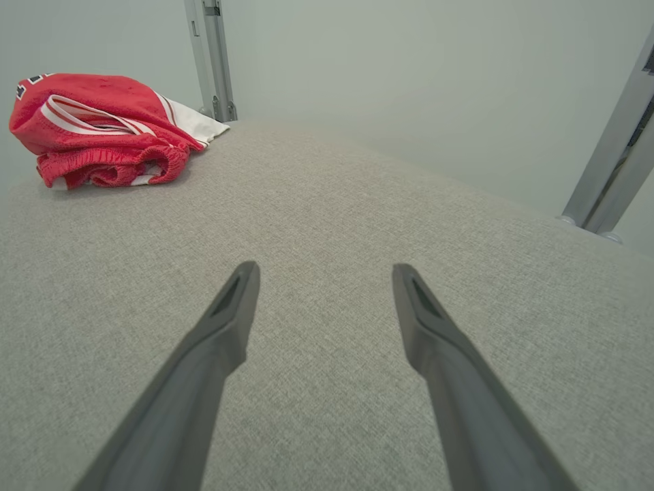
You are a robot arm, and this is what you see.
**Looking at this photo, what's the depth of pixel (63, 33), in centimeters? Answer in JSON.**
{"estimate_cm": 65.6}

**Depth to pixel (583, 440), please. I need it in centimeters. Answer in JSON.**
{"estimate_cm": 15.5}

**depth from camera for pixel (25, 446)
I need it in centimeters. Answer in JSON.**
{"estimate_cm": 15.8}

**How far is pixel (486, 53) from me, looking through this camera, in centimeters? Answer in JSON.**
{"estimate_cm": 54.2}

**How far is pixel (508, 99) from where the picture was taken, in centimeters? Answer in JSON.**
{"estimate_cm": 55.2}

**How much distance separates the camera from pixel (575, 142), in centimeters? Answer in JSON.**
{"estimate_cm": 51.8}

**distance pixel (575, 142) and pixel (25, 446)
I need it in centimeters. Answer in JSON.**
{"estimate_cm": 69.7}

